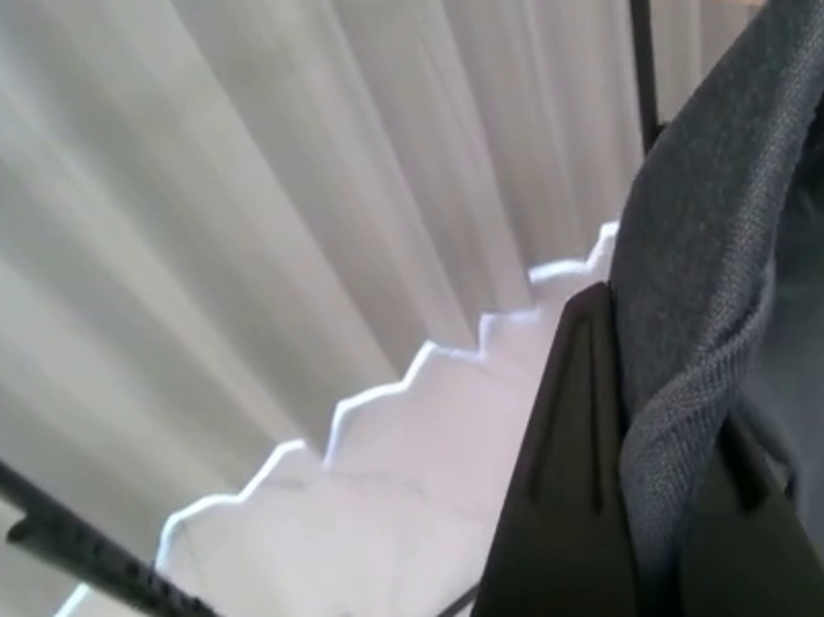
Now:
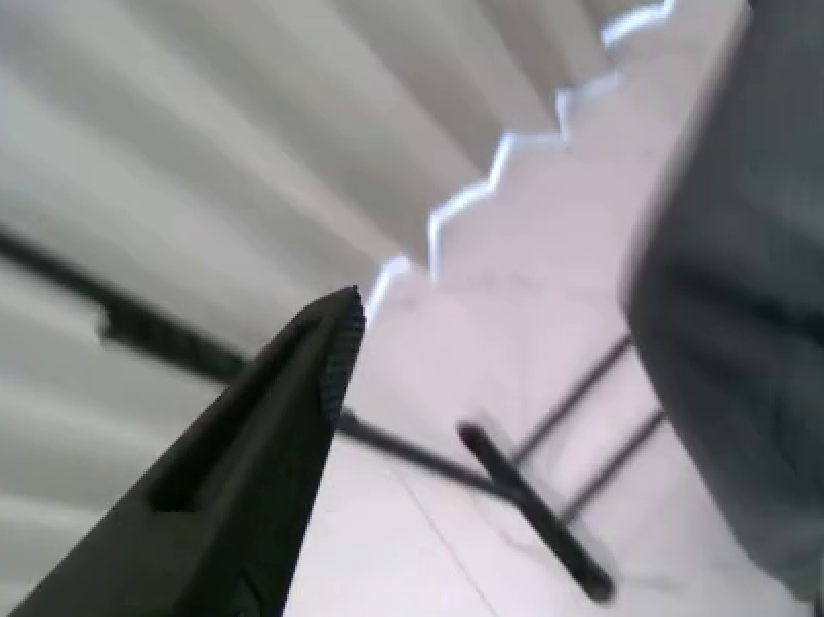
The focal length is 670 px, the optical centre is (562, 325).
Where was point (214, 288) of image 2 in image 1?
[99, 442]
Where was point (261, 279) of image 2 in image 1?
[151, 440]
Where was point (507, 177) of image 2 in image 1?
[420, 380]
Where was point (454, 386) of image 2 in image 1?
[324, 583]
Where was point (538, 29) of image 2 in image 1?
[476, 262]
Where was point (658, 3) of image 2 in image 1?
[585, 256]
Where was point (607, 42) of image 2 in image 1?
[534, 279]
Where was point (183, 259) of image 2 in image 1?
[78, 410]
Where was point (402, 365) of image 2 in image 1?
[273, 551]
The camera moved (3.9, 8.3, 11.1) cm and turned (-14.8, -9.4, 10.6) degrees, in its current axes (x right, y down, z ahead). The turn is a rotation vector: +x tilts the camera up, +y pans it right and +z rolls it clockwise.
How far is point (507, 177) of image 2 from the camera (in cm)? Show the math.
Same point in image 1: (420, 380)
Lens distortion: small
Without the rotation = (420, 380) rotated by (14.8, 9.4, -10.6) degrees = (528, 222)
Parallax in y = 222 - 177 = 45 px
Pixels from centre = 222 - 325 = -103 px
Depth = (focal length × move down - pixels from centre × move ahead) / parallax = (670 × 8.3 - (-103) × 11.1) / 45 = (5561 - (-1143.3)) / 45 = 6704.3 / 45 = 149.0 cm
